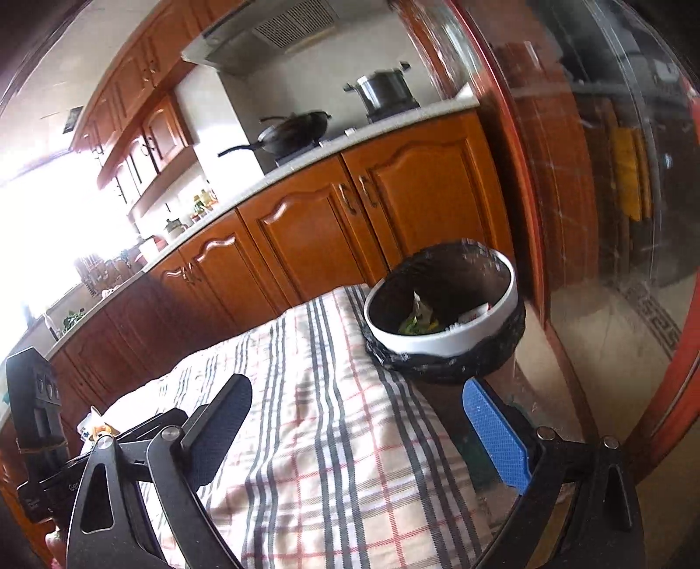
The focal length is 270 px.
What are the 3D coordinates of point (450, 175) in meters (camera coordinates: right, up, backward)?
(0.292, 0.379, -0.731)

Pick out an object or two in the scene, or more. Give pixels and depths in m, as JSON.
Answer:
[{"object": "bin", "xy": [442, 341], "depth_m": 0.252}]

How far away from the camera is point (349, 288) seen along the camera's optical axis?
510 mm

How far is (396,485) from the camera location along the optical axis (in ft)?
0.534

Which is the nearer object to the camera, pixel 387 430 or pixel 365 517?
pixel 365 517

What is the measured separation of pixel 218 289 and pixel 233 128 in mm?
791

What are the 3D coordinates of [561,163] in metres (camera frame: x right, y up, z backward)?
(0.417, 0.273, -0.372)

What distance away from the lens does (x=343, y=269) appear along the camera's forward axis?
3.214 ft

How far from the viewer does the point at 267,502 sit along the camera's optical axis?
0.595 ft

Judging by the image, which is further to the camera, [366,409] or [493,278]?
[493,278]

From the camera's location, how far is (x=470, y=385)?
0.101 meters

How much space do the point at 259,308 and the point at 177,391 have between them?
0.757 metres

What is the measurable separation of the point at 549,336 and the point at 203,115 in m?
1.789

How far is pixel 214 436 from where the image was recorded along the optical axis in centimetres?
7.4

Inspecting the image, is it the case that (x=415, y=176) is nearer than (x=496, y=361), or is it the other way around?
(x=496, y=361)

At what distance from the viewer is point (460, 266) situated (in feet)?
1.277

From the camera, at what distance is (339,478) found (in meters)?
0.185

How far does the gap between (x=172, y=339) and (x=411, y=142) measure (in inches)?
62.45
